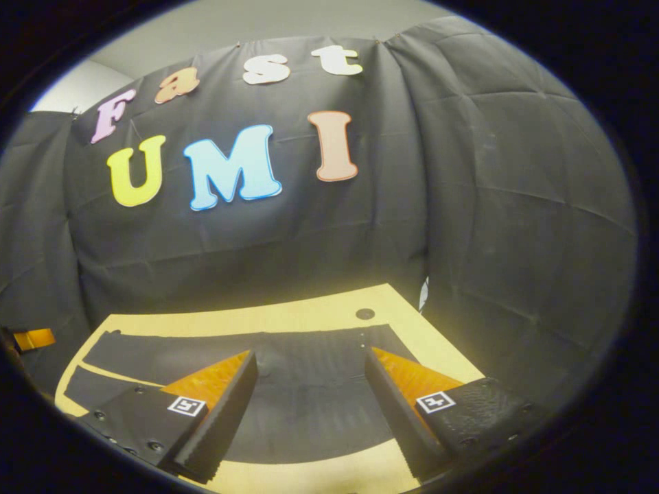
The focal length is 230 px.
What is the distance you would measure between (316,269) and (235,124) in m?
0.761

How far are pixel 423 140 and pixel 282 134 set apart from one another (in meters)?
0.586

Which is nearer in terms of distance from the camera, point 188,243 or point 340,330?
point 340,330

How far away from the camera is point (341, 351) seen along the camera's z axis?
394 mm

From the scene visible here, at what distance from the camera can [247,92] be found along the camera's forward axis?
0.667 meters

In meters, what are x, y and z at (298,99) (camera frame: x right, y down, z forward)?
(-0.113, -0.701, 0.717)

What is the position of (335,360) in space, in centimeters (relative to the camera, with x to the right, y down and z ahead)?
(1.5, 24.6, 36.8)

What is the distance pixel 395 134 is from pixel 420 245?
55.5 cm

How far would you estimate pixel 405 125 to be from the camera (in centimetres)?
77.2

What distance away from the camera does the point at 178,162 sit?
67.5cm

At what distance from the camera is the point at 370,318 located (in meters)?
0.501

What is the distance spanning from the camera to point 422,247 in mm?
912

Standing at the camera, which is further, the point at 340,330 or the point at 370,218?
the point at 370,218

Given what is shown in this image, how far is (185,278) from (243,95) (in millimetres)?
931

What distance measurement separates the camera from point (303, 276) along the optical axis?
34.25 inches

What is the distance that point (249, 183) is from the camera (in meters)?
0.757

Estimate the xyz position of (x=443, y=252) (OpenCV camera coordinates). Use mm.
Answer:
(449, 20, 783)

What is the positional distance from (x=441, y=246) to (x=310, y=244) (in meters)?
0.522

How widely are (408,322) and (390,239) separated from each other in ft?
1.630

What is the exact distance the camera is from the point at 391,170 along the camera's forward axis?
818 millimetres
